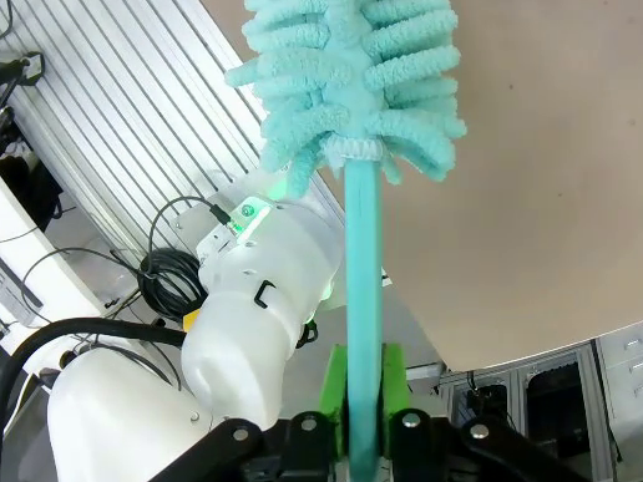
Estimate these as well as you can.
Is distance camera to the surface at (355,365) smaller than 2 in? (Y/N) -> N
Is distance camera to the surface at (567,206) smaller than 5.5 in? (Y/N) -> N
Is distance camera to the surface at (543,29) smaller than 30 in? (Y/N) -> Y
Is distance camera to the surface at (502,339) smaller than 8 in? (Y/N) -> N
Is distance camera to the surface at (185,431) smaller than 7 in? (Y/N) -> N
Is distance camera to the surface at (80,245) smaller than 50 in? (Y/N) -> Y
